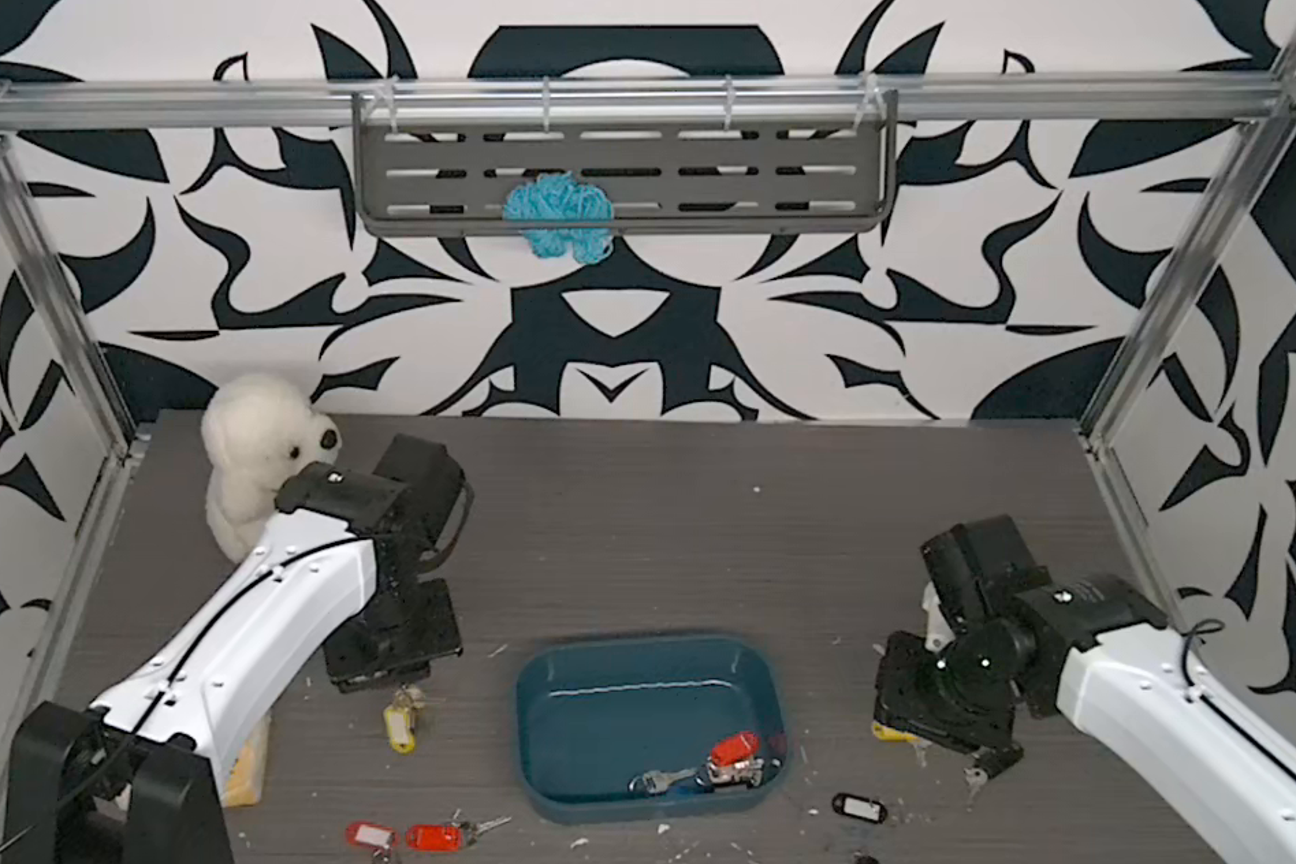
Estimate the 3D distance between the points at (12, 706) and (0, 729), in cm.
2.6
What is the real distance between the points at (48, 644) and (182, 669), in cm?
69.1
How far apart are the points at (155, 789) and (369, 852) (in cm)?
47.3
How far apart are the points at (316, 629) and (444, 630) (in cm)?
21.4
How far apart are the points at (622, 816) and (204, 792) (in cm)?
52.2
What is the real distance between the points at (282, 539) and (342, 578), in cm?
4.3
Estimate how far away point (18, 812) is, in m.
0.471
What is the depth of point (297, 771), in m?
0.956
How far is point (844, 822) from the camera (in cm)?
92.4
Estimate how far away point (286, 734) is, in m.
0.966
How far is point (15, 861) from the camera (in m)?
0.476
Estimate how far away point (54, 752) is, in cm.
46.8
